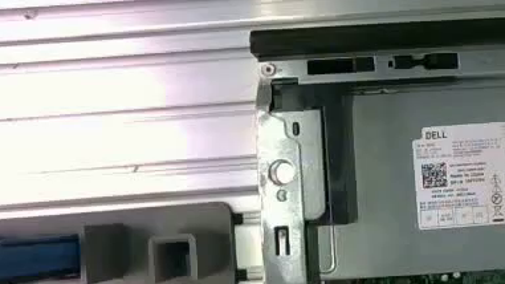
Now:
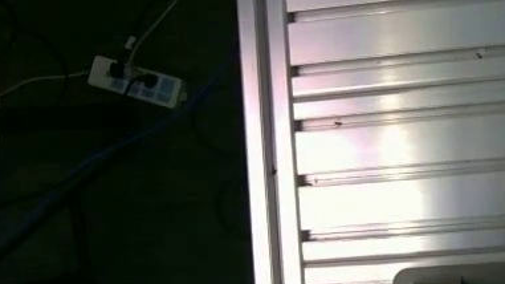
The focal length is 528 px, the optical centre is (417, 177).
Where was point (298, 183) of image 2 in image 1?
out of view
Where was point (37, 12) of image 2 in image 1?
out of view
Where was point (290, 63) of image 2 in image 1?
out of view
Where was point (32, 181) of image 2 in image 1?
out of view
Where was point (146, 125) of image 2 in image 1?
out of view
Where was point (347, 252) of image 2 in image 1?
out of view
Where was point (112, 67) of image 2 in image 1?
out of view
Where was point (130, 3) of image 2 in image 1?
out of view
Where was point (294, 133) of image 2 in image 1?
out of view
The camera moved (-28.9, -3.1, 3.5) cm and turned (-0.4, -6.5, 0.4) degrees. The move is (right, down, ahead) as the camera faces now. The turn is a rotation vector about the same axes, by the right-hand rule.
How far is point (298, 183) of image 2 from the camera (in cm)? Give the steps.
Same point in image 1: out of view, so can't triangulate
Depth ≈ 38.4 cm
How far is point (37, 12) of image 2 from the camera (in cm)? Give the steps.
Same point in image 1: out of view, so can't triangulate
Depth ≈ 130.8 cm
